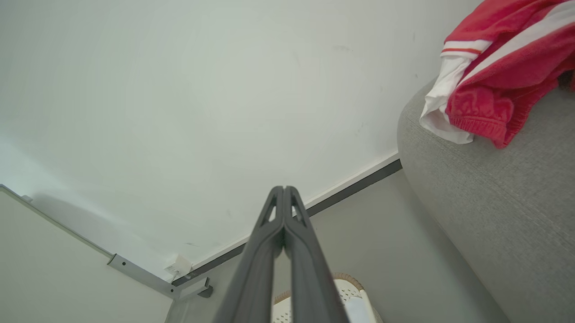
[request] what depth is the spot at pixel 506,264 at
[m] Roughly is fine.
[reply] 0.20
[request] what depth is the spot at pixel 353,191 at
[m] Roughly is fine.
[reply] 0.79
[request] what depth is the spot at pixel 69,45 at
[m] Roughly is fine.
[reply] 0.54
[request] what depth is the spot at pixel 365,266 at
[m] Roughly is fine.
[reply] 0.59
